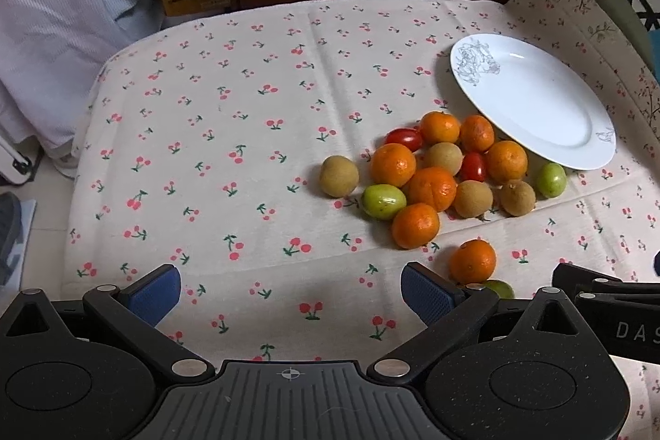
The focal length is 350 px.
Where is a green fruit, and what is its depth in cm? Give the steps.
Position in the image: (384, 201)
Edge pixels: (384, 184), (384, 220)
Size in pixels = 220 - 184 = 36 px
Actual size ≈ 2.4 cm
Distance = focal length × actual size / size in pixels = 350 × 2.4 / 36 = 23.3 cm
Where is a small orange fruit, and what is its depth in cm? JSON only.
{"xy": [472, 264], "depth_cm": 18.5}
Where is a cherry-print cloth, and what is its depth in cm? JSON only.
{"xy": [217, 119], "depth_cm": 29.3}
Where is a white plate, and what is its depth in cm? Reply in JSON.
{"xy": [521, 88], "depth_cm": 29.5}
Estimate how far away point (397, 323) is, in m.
0.19
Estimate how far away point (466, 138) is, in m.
0.25
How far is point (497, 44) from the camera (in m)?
0.33
